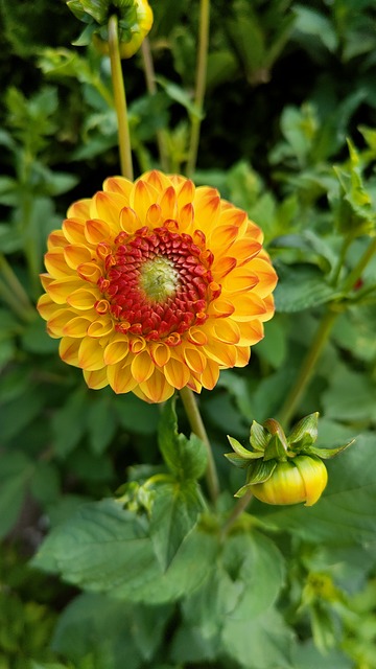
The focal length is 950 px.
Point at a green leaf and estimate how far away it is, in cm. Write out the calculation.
Pixel: (122, 556)
Opposite edges: (45, 541), (210, 571)
Apparent size = √((210 − 45)² + (571 − 541)²) = 168 px
Real size ≈ 7.5 cm
Distance from the camera = focal length × real size ÷ apparent size = 950 × 7.5 ÷ 168 = 42.4 cm
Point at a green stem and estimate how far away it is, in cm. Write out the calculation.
Pixel: (119, 98)
Opposite edges: (113, 15), (127, 178)
Apparent size = √((127 − 113)² + (178 − 15)²) = 164 px
Real size ≈ 6.5 cm
Distance from the camera = focal length × real size ÷ apparent size = 950 × 6.5 ÷ 164 = 37.7 cm
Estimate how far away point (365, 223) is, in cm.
40.3
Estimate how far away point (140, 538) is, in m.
0.433
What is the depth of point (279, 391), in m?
0.493
